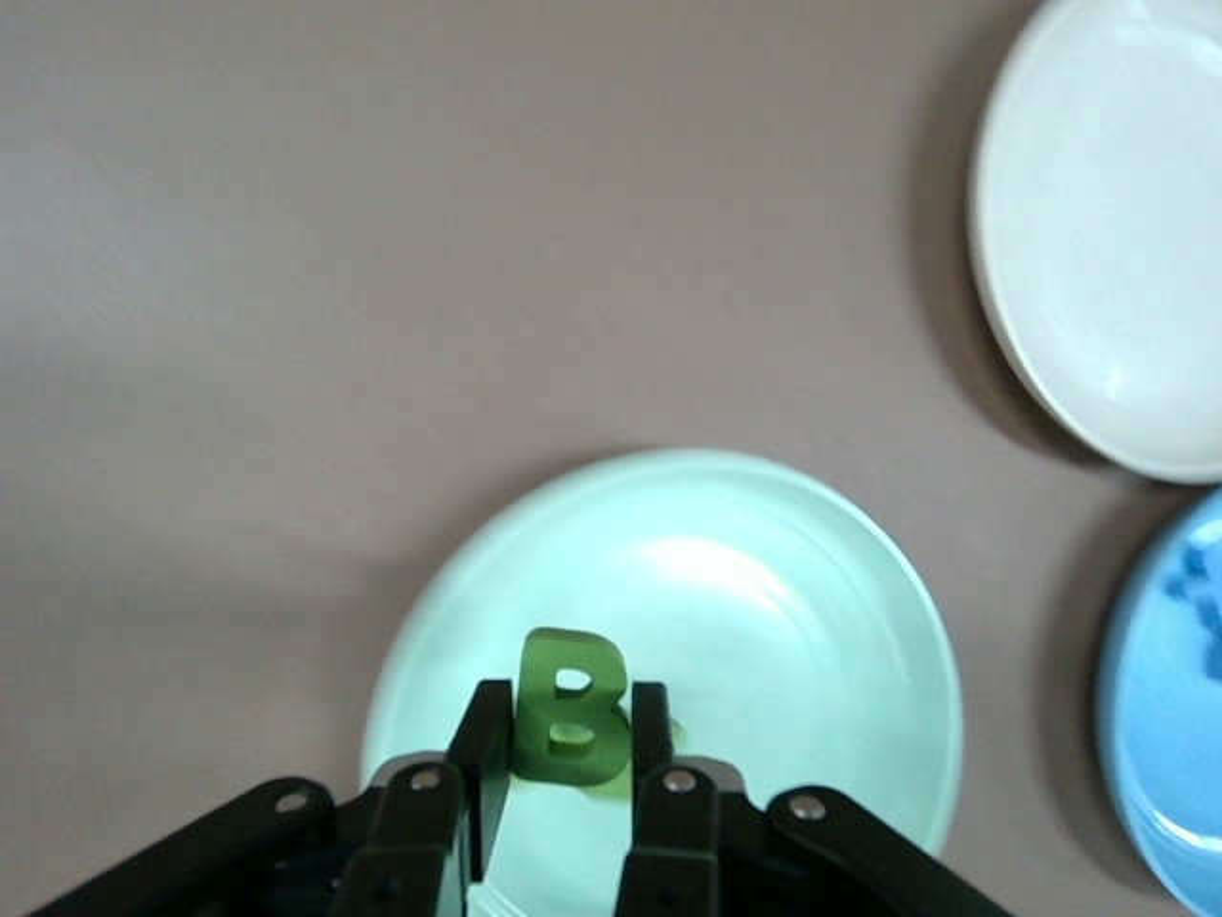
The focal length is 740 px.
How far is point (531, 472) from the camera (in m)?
0.248
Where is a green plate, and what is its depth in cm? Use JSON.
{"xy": [745, 587], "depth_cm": 25.8}
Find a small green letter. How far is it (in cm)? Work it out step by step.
Location: (569, 726)
Edges: (569, 784), (580, 633)
Apparent size = sqrt((580 - 569)^2 + (784 - 633)^2) = 151 px
Physical size: about 2.9 cm
Depth = focal length * physical size / apparent size = 740 * 2.9 / 151 = 14.2 cm
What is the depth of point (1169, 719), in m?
0.298
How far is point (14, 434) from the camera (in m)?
0.213
